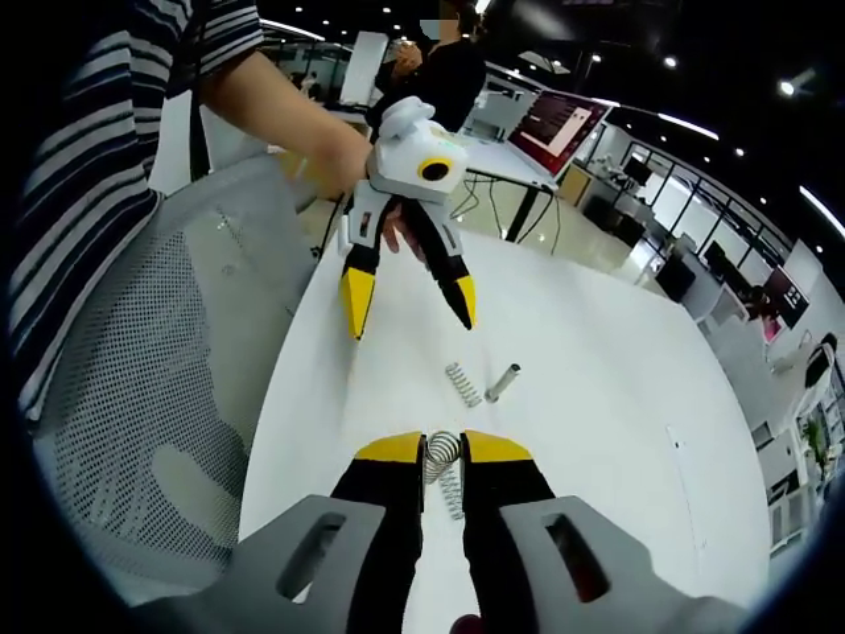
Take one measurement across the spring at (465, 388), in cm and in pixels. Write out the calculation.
Real size ~ 5.4 cm
Edges: (449, 364), (476, 405)
Size in the image = sqrt((476 - 449)**2 + (405 - 364)**2) = 49 px
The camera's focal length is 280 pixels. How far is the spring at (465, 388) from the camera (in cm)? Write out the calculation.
Distance = focal length * real size / size in the image = 280 * 5.4 / 49 = 30.9 cm
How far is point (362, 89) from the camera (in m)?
1.809
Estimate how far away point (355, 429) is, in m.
0.230
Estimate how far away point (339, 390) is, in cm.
25.3
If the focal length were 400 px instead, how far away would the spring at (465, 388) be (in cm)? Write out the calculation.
Distance = focal length * real size / size in the image = 400 * 5.4 / 49 = 44.1 cm
